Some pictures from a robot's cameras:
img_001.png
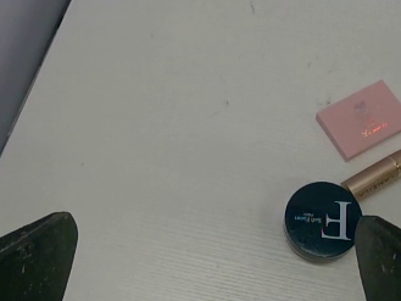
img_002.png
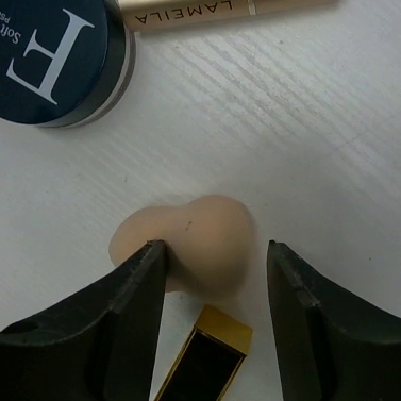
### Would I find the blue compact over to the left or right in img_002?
left

